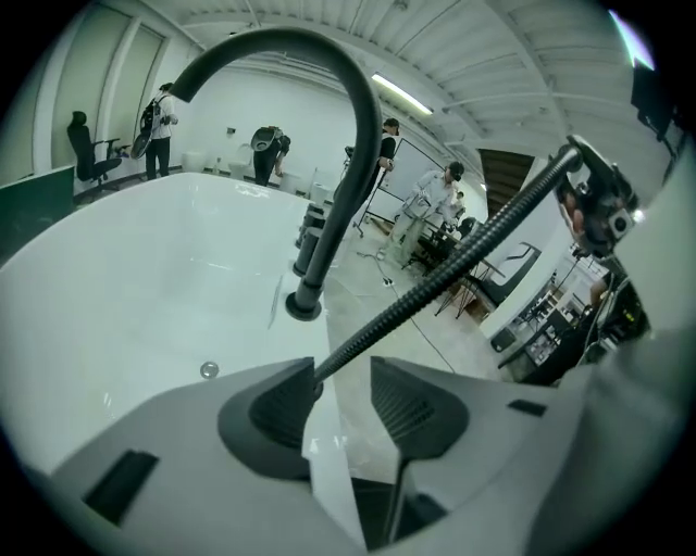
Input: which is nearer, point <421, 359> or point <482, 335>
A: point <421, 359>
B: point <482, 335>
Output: A
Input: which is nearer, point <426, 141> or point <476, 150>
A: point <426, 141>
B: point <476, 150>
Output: B
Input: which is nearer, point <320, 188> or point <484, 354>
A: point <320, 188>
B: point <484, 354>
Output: B
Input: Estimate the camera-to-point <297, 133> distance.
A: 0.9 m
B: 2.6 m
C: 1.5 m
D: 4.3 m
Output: B
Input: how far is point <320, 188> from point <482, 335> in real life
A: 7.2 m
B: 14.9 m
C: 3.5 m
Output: C
